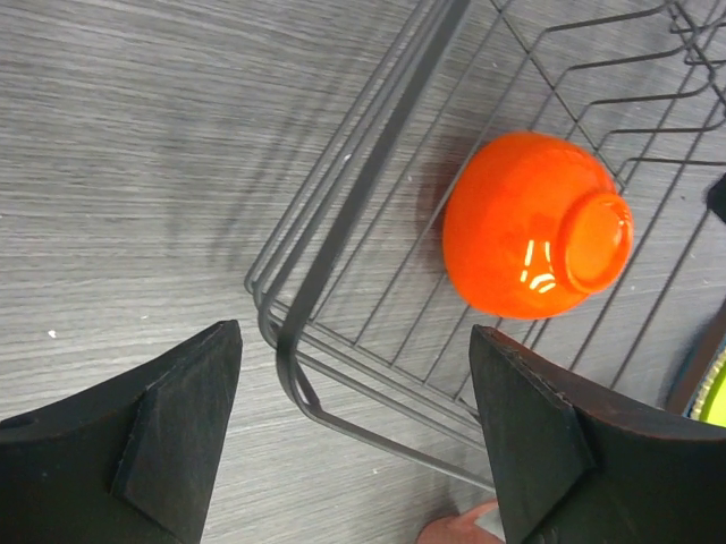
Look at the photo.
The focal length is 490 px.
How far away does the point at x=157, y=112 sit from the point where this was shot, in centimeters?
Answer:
20.6 centimeters
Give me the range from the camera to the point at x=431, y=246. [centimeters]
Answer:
30.2 centimeters
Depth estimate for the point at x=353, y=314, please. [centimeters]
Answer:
28.4 centimeters
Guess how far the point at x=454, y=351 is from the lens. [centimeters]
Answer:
33.4 centimeters
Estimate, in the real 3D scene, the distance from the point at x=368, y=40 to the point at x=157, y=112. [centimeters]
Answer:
11.1 centimeters
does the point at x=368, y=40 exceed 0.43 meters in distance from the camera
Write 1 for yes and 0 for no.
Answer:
0
